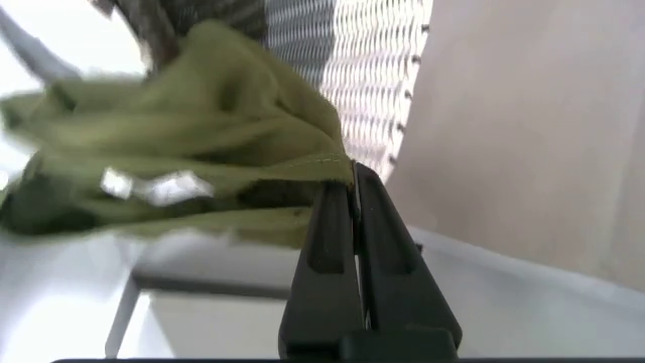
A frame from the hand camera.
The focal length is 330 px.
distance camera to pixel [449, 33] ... 87 cm
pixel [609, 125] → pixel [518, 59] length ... 23 cm
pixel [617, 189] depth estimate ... 60 cm
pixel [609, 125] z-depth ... 62 cm
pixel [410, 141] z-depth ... 89 cm
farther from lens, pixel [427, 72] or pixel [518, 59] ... Pixel [427, 72]
